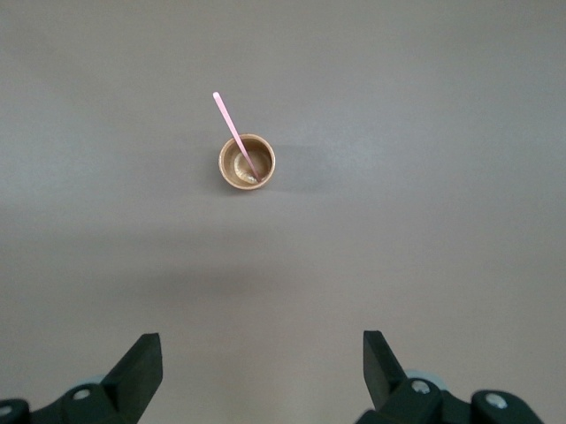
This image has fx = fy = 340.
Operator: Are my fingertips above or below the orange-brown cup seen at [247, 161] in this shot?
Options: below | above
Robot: below
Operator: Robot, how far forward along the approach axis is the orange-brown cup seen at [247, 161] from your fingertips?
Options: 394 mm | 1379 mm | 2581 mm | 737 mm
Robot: 394 mm
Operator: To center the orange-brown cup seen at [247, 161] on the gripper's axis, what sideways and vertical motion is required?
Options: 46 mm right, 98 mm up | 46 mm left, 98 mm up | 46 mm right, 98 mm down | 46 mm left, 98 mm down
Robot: 46 mm left, 98 mm up
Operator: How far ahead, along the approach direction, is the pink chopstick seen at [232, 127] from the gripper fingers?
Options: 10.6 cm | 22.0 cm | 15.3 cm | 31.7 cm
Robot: 31.7 cm
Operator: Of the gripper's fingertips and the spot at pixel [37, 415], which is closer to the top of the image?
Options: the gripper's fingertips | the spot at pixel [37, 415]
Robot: the gripper's fingertips
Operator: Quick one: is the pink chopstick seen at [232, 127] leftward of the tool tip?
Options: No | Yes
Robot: Yes
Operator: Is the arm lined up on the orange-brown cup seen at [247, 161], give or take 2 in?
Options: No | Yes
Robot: No
